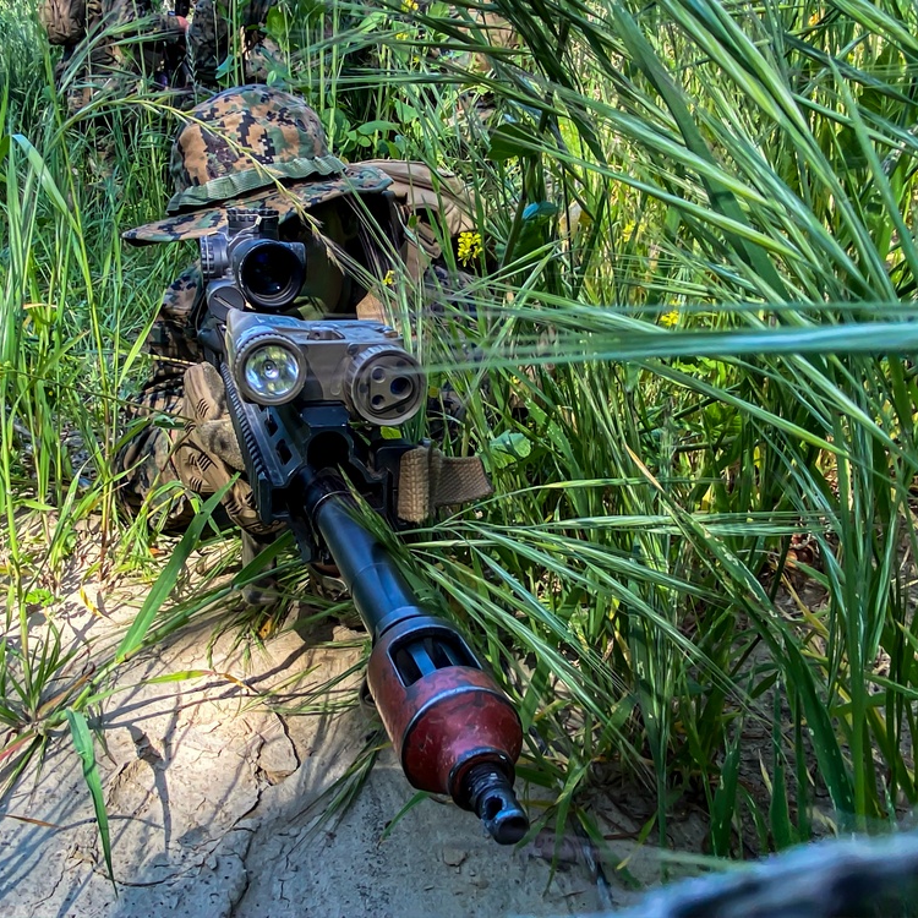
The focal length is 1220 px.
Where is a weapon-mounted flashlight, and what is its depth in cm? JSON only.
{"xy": [324, 366], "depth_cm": 49.7}
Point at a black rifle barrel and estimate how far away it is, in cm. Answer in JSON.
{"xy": [359, 556], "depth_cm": 49.8}
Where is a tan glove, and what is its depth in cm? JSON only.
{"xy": [213, 447], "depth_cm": 66.1}
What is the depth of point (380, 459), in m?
0.555
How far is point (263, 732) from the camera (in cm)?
60.9
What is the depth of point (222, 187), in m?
0.770
